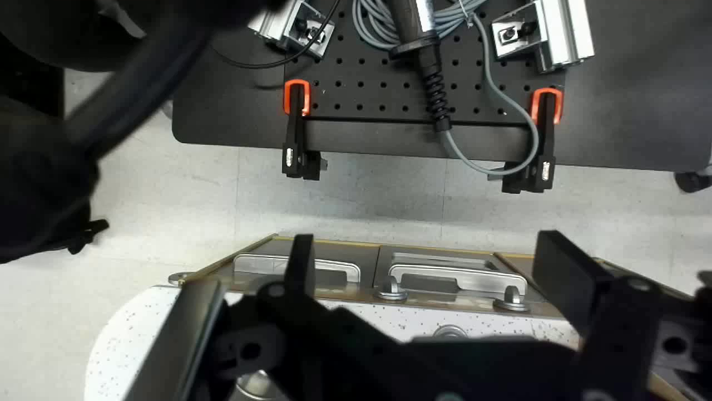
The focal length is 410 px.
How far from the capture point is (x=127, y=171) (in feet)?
4.27

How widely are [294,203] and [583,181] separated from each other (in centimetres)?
81.9

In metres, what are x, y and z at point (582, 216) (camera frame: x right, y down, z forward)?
(0.626, 0.042, 1.128)

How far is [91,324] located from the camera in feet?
4.38

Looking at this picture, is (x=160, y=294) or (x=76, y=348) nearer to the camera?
(x=160, y=294)

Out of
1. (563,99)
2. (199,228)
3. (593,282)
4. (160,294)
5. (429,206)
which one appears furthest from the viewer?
(199,228)

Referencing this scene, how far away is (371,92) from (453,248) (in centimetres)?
79.9

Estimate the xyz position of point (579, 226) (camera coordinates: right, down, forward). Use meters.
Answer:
(0.621, 0.071, 1.130)

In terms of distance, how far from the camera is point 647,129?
437mm

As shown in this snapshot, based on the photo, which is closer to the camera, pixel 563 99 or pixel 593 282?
pixel 593 282

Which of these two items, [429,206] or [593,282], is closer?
[593,282]

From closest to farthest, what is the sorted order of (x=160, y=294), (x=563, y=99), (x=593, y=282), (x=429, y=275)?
1. (x=593, y=282)
2. (x=563, y=99)
3. (x=160, y=294)
4. (x=429, y=275)

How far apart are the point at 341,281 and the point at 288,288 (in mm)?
643

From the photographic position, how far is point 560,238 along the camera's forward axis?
147 millimetres

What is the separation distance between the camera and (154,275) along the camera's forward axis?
4.287 feet

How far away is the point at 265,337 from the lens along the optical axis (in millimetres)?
110

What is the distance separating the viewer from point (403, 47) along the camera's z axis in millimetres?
417

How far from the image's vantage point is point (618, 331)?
3.50 inches

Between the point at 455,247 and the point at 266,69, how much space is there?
841 millimetres

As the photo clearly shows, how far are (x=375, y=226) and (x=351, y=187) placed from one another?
13.3 cm

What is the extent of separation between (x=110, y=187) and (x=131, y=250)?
0.703 ft

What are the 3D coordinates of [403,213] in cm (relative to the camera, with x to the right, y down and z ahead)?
(13.7, 3.4, 118.4)

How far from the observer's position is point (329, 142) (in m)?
0.48
